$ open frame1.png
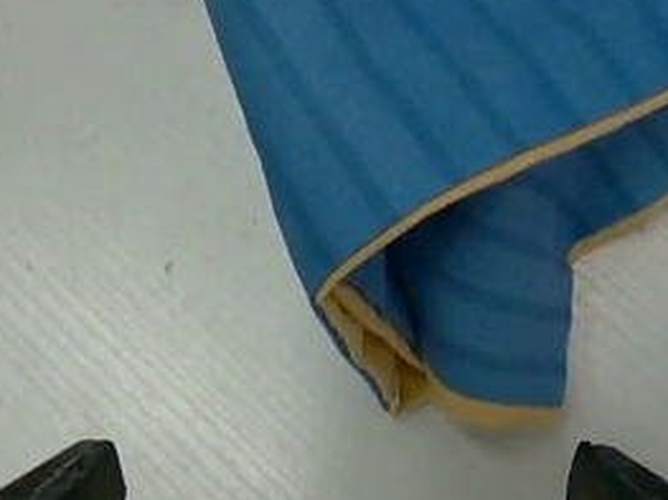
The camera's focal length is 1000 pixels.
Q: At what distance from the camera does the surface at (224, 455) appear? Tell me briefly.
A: The surface at (224, 455) is at a depth of 23.3 cm.
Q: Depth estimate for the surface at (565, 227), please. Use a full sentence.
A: In this image, the depth of the surface at (565, 227) is roughly 21.4 cm.
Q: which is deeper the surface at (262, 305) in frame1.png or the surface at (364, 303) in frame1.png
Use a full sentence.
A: Between the surface at (262, 305) in frame1.png and the surface at (364, 303) in frame1.png, the one lying at greater depth is the surface at (262, 305) in frame1.png.
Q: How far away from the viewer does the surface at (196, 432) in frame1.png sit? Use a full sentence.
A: The distance between the lens and the surface at (196, 432) in frame1.png is 23.4 cm.
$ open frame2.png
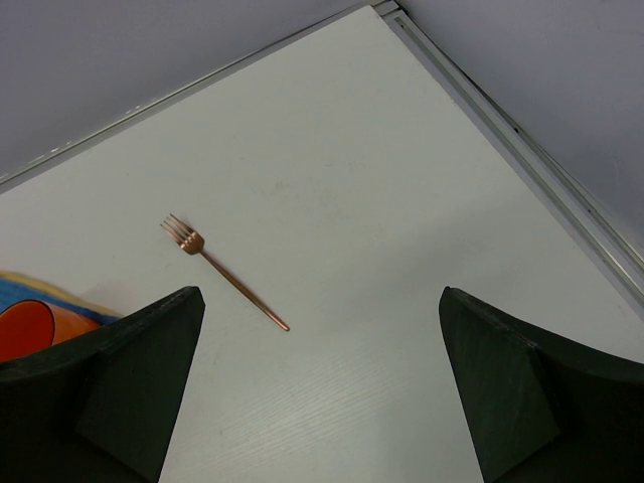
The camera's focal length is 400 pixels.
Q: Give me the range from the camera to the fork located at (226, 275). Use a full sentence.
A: The depth at the fork located at (226, 275) is 45.9 cm.
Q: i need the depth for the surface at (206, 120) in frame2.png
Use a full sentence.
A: The distance from the camera to the surface at (206, 120) in frame2.png comes out to 58.1 cm.
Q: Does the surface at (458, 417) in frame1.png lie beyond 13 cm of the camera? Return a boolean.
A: true
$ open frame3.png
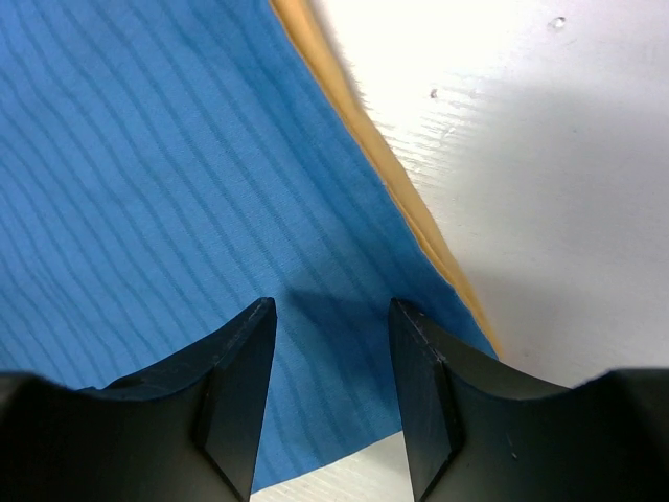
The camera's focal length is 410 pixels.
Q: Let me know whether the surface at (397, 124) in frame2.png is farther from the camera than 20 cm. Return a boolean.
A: true
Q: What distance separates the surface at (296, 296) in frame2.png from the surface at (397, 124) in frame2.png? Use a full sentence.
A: The estimated distance from the surface at (397, 124) in frame2.png to the surface at (296, 296) in frame2.png is 25.0 cm.
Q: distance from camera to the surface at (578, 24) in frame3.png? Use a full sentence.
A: From where the picture was taken, the surface at (578, 24) in frame3.png is about 11.8 cm away.
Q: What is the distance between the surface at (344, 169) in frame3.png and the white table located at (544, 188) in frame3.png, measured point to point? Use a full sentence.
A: The surface at (344, 169) in frame3.png and the white table located at (544, 188) in frame3.png sit about 6.5 cm from each other.
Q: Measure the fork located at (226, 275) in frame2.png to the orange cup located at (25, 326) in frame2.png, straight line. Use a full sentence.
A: distance from the fork located at (226, 275) in frame2.png to the orange cup located at (25, 326) in frame2.png is roughly 22.0 cm
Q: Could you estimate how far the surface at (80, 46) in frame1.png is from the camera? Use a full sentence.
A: The distance from the camera to the surface at (80, 46) in frame1.png comes out to 24.6 cm.
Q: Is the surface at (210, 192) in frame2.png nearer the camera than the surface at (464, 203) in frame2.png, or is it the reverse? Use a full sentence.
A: Of the two, the surface at (210, 192) in frame2.png and the surface at (464, 203) in frame2.png, the one nearest the camera is the surface at (464, 203) in frame2.png.
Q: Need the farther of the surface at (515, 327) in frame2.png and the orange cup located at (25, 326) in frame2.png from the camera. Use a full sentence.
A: Of the pair the surface at (515, 327) in frame2.png and the orange cup located at (25, 326) in frame2.png, the one farther out is the orange cup located at (25, 326) in frame2.png.
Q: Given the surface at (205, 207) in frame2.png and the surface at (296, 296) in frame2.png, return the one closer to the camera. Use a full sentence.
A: In the comparison between the surface at (205, 207) in frame2.png and the surface at (296, 296) in frame2.png, the closer to the camera is the surface at (296, 296) in frame2.png.
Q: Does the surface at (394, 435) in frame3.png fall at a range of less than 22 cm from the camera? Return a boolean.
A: true
